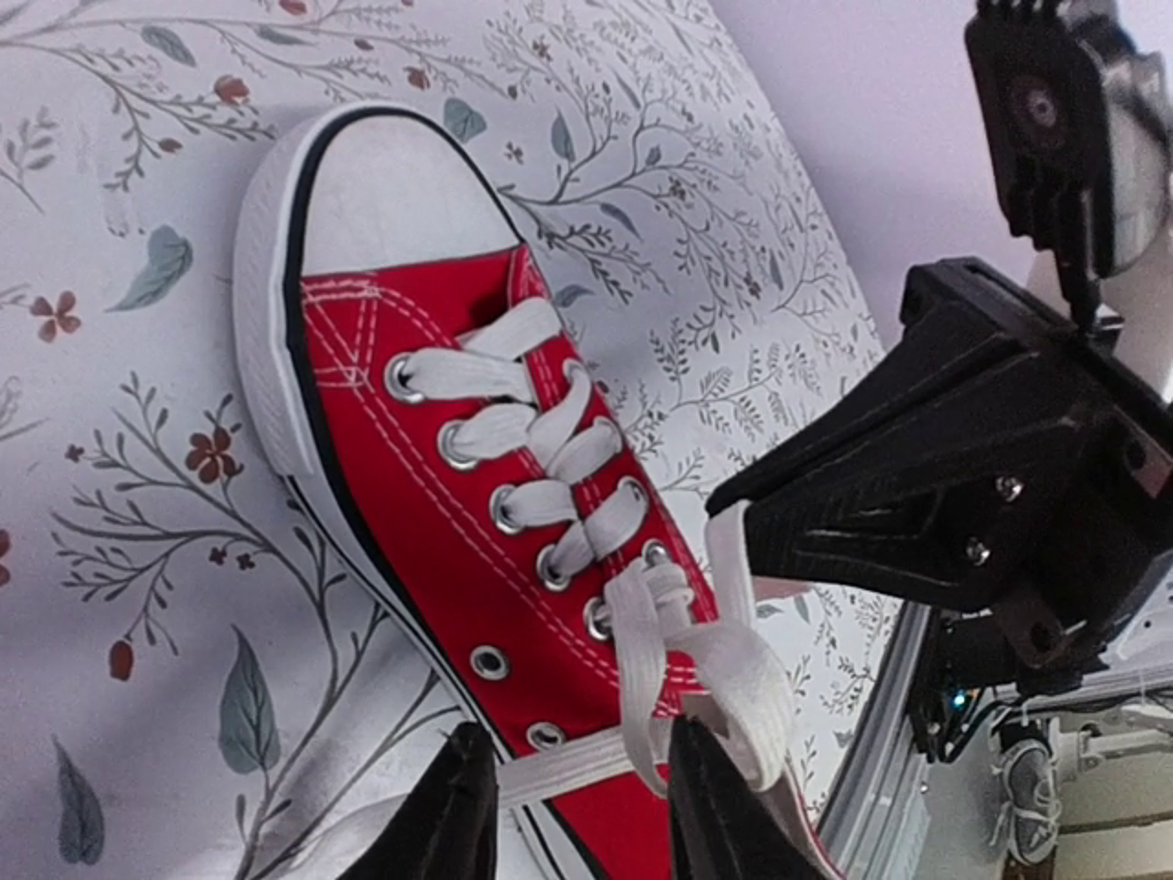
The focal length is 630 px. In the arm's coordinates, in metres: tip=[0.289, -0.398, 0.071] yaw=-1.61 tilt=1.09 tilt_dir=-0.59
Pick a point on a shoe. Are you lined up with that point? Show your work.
Shoe: at (433, 420)
Going straight down, the gripper lands at: (391, 722)
Error right in the image ≈ -0.021 m (measured in the arm's xy plane; from this camera angle, the point appears right of the landing spot)
Error up in the image ≈ 0.059 m
Image right, in the arm's axes = (cos(yaw), sin(yaw)) = (cos(-1.61), sin(-1.61)) = (-0.039, -0.999)
Image up, in the arm's axes = (-sin(yaw), cos(yaw)) = (0.999, -0.039)
Move = error right × image right + error up × image up = -0.021 × (-0.039, -0.999) + 0.059 × (0.999, -0.039) = (0.060, 0.019) m
New position = tip + move = (0.289, -0.398) + (0.060, 0.019) = (0.349, -0.379) m
Length of the move = √(0.060² + 0.019²) = 0.063 m
Lined up (within 0.02 m)? 0.063 ≥ 0.02, so no
